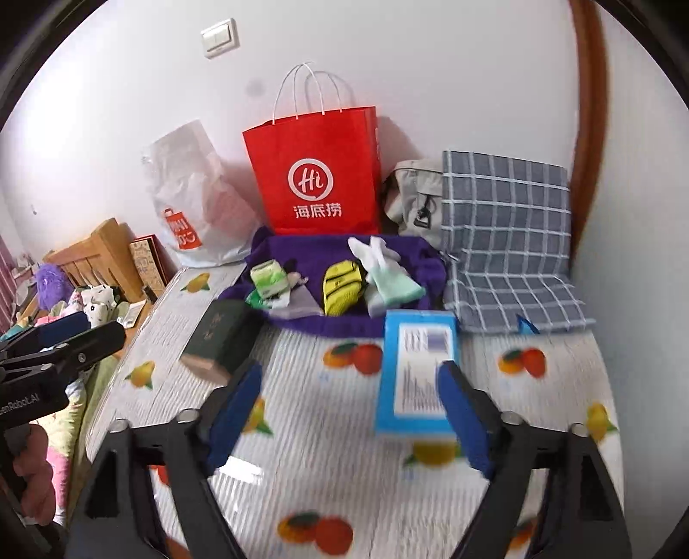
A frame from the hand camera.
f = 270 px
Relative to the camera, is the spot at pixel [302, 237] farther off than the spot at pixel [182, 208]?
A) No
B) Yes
B
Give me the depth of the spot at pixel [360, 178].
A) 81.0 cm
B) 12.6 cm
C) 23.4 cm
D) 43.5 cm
D
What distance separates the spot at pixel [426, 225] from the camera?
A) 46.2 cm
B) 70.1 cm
A
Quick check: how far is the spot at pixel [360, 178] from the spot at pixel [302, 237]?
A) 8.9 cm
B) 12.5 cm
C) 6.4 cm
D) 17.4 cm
D
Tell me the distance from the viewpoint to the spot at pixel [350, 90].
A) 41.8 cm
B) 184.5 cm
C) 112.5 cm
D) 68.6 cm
A
